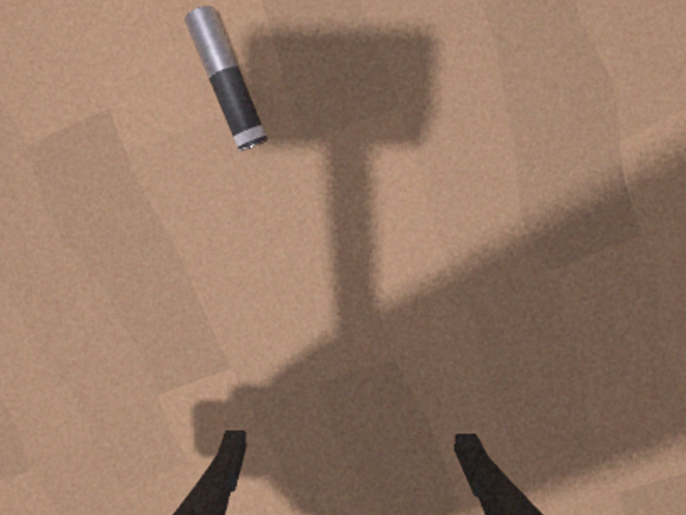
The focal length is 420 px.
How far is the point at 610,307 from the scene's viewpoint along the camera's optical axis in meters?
0.164

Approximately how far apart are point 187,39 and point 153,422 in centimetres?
14.7

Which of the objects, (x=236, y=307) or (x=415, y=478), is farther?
(x=415, y=478)

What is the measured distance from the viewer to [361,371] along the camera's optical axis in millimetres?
166

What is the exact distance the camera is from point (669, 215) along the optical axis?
156 mm

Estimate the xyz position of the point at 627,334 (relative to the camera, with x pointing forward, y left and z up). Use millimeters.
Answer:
(167, -105, -29)

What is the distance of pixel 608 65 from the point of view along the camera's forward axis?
0.142m

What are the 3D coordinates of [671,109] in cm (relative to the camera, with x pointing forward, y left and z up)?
(14.6, -10.8, 4.9)

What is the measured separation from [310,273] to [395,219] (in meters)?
0.037

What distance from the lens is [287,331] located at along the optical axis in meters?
0.160

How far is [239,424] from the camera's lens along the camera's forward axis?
16.9cm

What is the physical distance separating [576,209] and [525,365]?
61mm

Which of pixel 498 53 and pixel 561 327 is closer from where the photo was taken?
pixel 498 53

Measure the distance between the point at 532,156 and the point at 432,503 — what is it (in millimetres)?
145

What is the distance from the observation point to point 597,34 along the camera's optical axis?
0.139 meters

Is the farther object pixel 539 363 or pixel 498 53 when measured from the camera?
pixel 539 363

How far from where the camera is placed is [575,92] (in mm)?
143

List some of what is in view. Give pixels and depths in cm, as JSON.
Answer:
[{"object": "battery", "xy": [226, 77], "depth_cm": 12.6}]
